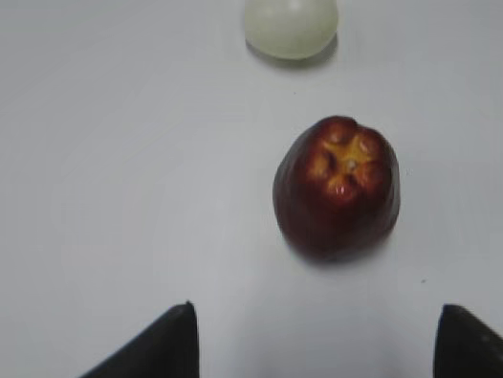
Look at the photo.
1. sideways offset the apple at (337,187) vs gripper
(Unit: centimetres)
1.0 centimetres to the right
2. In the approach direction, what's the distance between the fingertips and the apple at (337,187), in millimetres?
107 millimetres
